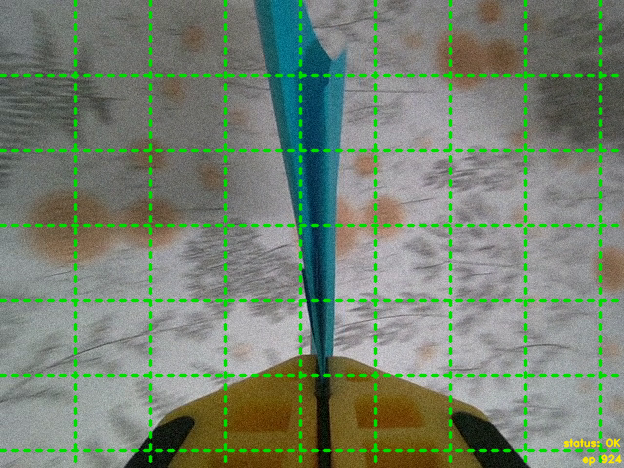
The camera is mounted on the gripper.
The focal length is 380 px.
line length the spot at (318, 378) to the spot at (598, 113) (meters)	0.383
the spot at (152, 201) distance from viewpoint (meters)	0.218
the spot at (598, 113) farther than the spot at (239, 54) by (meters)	0.095
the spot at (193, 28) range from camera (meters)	0.232
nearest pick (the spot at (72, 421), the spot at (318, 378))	spot at (318, 378)
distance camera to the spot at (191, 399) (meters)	0.216
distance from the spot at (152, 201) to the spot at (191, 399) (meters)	0.116
